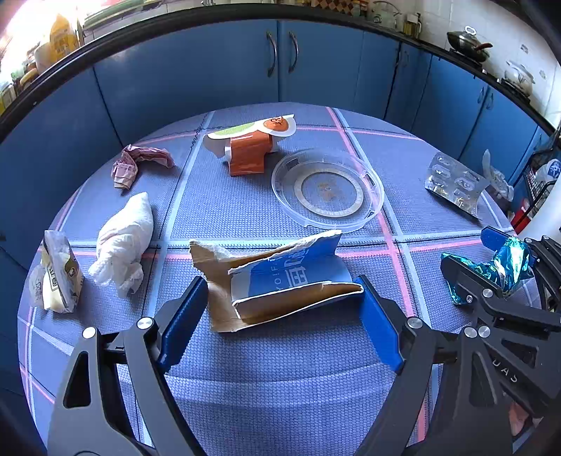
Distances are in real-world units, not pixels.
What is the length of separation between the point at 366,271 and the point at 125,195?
221mm

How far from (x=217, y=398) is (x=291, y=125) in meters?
0.202

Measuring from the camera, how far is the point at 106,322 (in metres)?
0.103

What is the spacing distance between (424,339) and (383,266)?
76 millimetres

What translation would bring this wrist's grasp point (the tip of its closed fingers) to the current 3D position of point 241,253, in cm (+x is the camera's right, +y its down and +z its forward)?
(-2.4, -1.7, 0.8)

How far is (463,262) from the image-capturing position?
3.94 inches

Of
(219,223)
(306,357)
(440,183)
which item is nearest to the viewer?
(306,357)

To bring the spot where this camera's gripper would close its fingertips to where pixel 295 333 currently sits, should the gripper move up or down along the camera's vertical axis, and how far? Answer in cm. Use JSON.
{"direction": "down", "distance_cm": 2.4}

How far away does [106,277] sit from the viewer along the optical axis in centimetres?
10.1

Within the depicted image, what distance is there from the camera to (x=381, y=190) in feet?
0.567

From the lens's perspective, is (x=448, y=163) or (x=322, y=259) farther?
(x=448, y=163)

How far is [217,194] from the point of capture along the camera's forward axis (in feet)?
0.555

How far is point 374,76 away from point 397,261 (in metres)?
0.868

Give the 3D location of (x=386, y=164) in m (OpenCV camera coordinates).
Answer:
(0.108, -0.062, 0.195)

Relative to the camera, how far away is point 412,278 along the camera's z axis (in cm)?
12.4

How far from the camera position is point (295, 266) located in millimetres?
127

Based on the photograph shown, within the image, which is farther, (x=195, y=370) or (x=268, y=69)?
(x=268, y=69)

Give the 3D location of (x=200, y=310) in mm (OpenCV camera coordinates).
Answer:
(-40, 43, 99)

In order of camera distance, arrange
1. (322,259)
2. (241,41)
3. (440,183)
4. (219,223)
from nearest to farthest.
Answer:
(322,259), (219,223), (440,183), (241,41)

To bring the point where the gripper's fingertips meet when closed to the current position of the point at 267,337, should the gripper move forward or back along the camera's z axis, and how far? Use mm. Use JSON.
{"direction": "back", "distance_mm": 24}

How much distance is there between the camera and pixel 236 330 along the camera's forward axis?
0.104 meters

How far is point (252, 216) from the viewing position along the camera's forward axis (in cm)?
15.6

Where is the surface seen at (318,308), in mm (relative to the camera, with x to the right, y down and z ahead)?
(22, 47, 116)

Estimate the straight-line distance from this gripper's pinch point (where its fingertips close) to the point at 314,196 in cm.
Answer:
7.3

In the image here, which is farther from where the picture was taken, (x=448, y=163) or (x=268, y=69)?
(x=268, y=69)

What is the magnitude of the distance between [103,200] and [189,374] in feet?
0.625

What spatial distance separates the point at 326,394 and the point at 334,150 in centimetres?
20.6
